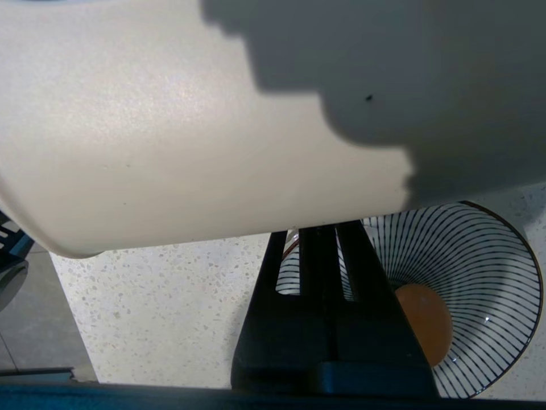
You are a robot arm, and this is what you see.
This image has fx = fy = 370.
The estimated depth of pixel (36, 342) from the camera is 123 cm.
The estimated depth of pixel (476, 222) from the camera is 22 cm.
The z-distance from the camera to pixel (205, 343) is 28 cm.
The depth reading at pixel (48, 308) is 118 cm.
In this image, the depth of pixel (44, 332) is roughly 122 cm.
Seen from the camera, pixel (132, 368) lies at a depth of 29 cm.
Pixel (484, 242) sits 23 cm from the camera.
